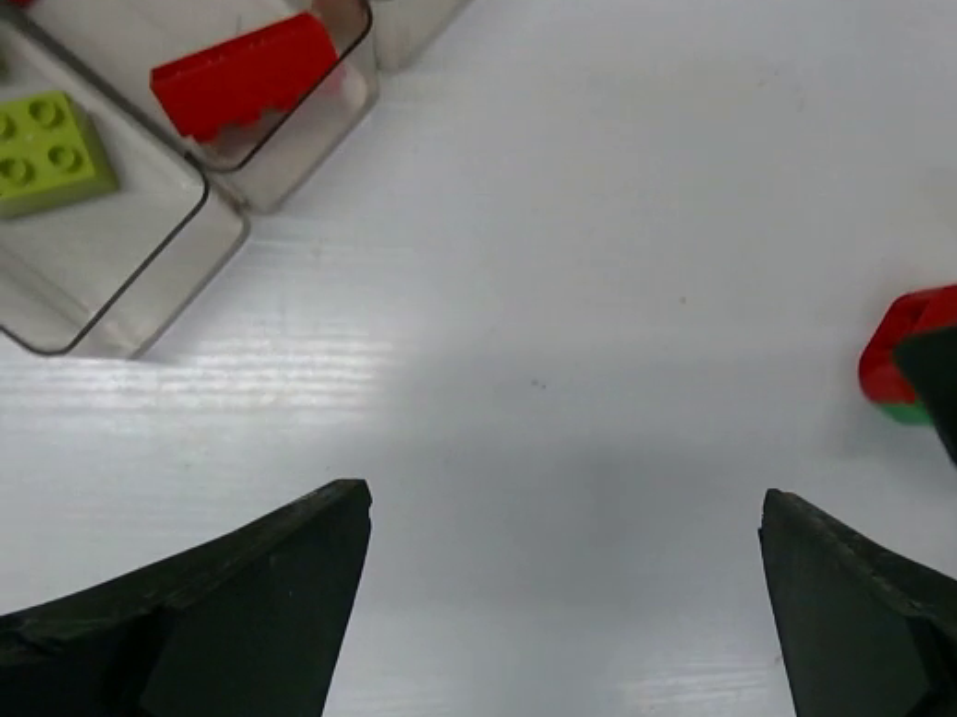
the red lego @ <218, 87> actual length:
6.2 cm
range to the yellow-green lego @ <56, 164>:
25.4 cm
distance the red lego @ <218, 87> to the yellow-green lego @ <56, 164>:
6.4 cm
